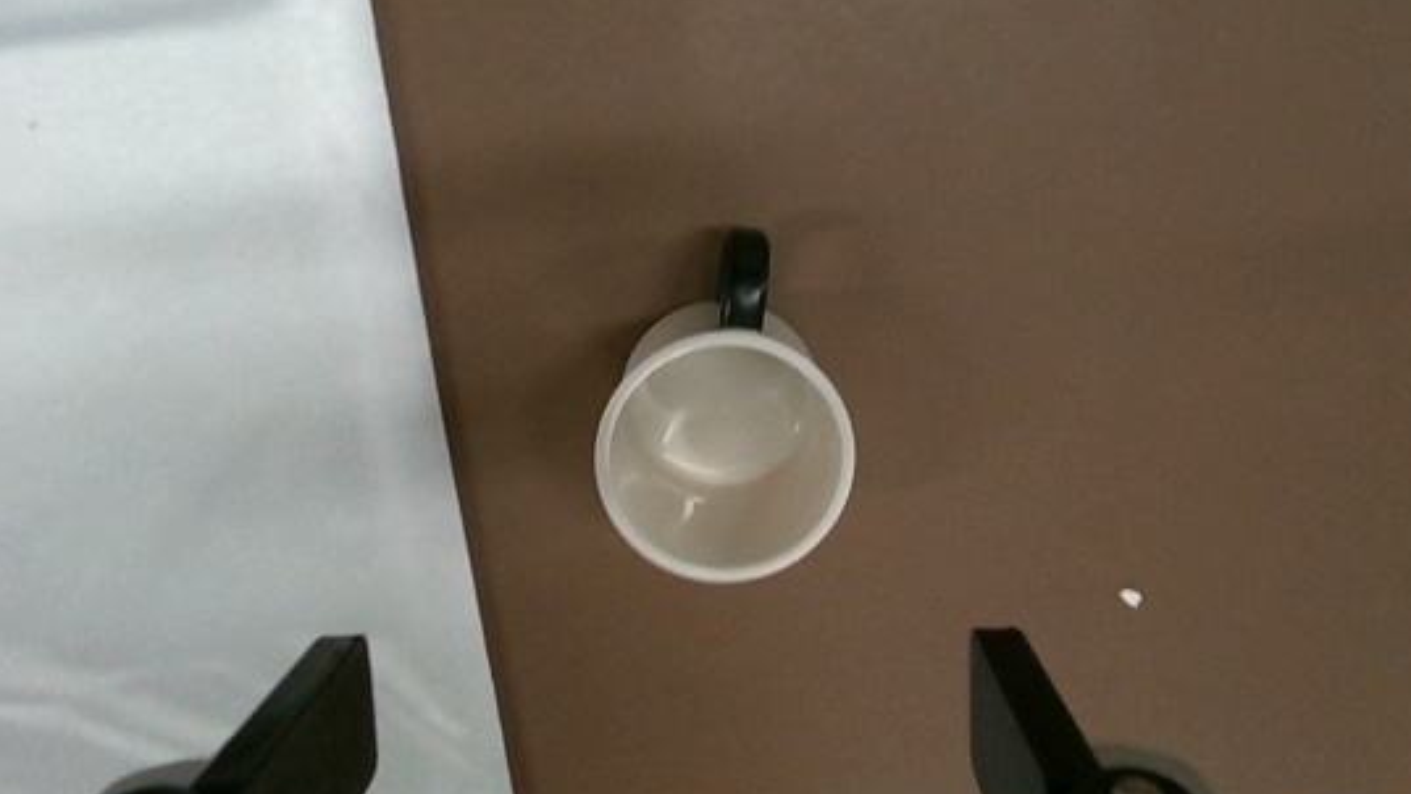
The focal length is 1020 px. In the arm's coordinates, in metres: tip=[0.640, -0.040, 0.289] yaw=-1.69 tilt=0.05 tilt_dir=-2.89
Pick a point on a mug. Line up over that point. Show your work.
Mug: pixel (726, 429)
Going straight down, the gripper lands at: (697, 329)
Offset right in the picture ~ 0.011 m
Offset up in the picture ~ -0.055 m
Picture right, in the arm's axes = (cos(yaw), sin(yaw)) = (cos(-1.69), sin(-1.69)) = (-0.119, -0.993)
Picture up, in the arm's axes = (-sin(yaw), cos(yaw)) = (0.993, -0.119)
Move = offset right * picture right + offset up * picture up = 0.011 * (-0.119, -0.993) + (-0.055) * (0.993, -0.119) = (-0.056, -0.004) m
Goal = tip + move = (0.640, -0.040) + (-0.056, -0.004) = (0.584, -0.044) m
Distance to move = sqrt((-0.056)**2 + (-0.004)**2) = 0.056 m
Lined up to begin with (within 0.02 m)? 0.056 >= 0.02, so no
